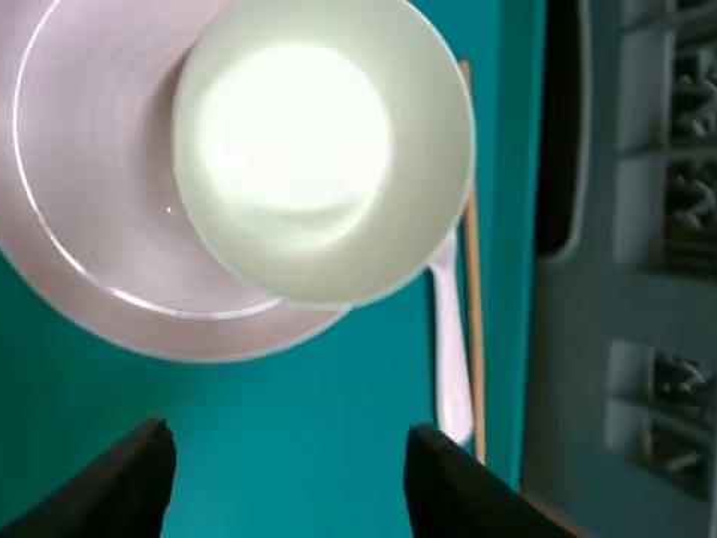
### Hit the pale pink plate at (66, 209) from its left side, as seen in the image: would it move toward the picture's middle?
yes

### Suppose the robot wants the pale pink plate at (66, 209) to leave its view as fast as possible. Should it rotate the camera left or right?
right

